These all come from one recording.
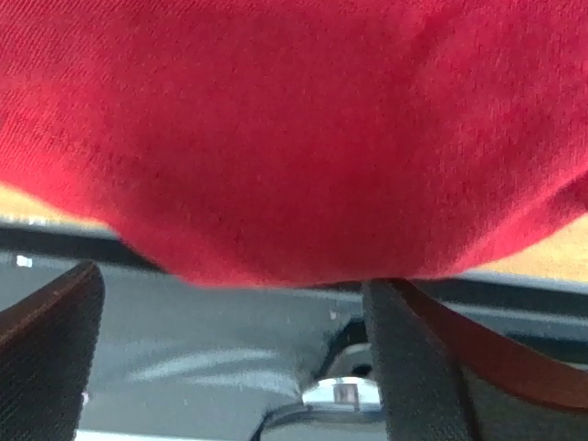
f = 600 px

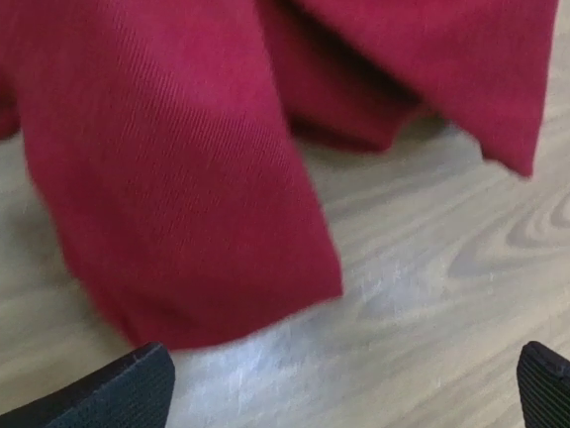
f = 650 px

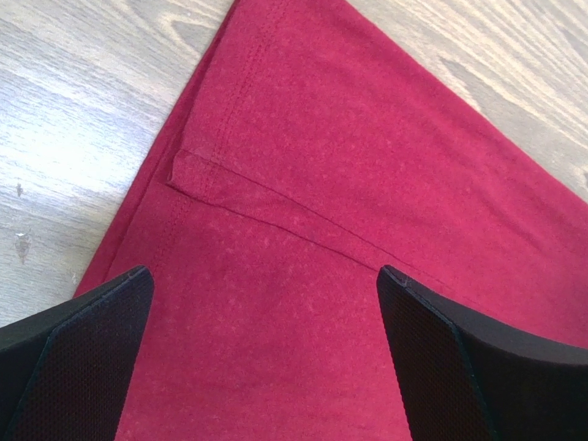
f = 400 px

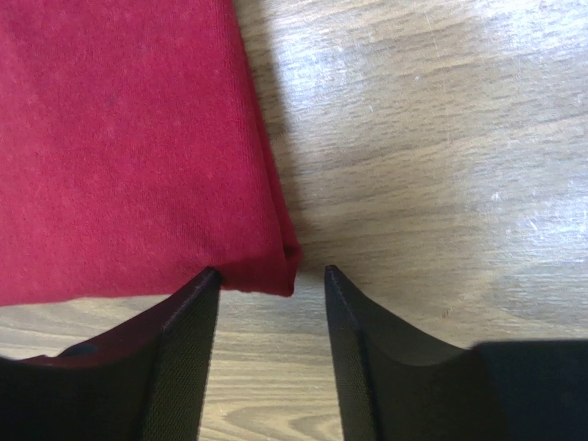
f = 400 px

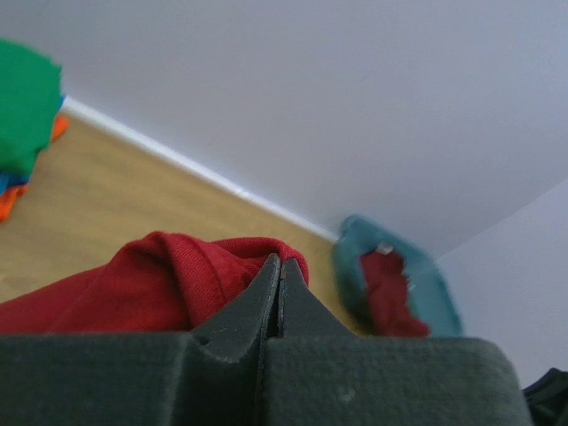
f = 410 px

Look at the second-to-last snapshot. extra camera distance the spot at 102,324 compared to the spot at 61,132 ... 4.4 cm.
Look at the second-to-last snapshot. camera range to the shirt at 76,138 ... 15.8 cm.
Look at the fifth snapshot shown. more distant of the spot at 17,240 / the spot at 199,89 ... The spot at 199,89.
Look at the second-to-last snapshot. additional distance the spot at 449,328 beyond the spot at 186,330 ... 5.0 cm.
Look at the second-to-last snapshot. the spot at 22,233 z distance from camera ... 18.5 cm.
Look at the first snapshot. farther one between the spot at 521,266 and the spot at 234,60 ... The spot at 521,266.
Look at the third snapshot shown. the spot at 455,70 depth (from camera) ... 29.1 cm.
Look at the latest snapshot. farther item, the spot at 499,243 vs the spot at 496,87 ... The spot at 499,243.
